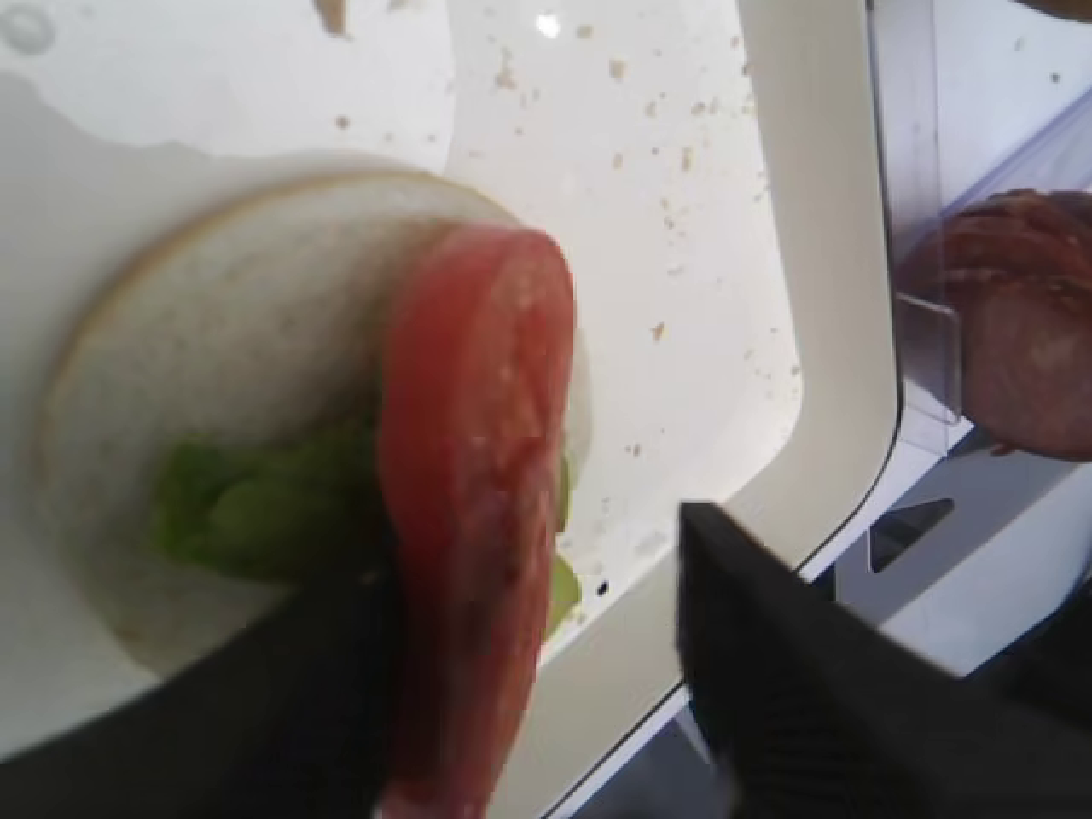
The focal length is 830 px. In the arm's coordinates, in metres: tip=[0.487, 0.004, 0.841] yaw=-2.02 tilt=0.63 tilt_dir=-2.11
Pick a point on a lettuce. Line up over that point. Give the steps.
Lettuce: pixel (258, 511)
Going straight down, the gripper lands at: (545, 555)
Gap right in the image ≈ -0.033 m
Gap up in the image ≈ 0.009 m
Image right, in the arm's axes = (cos(yaw), sin(yaw)) = (cos(-2.02), sin(-2.02)) = (-0.434, -0.901)
Image up, in the arm's axes = (-sin(yaw), cos(yaw)) = (0.901, -0.434)
Move = gap right * image right + gap up * image up = -0.033 * (-0.434, -0.901) + 0.009 * (0.901, -0.434) = (0.022, 0.026) m
New position = tip + move = (0.487, 0.004) + (0.022, 0.026) = (0.509, 0.030) m
Length of the move = sqrt(0.022^2 + 0.026^2) = 0.034 m
Lined up before moving (within 0.02 m)? 0.034 >= 0.02, so no
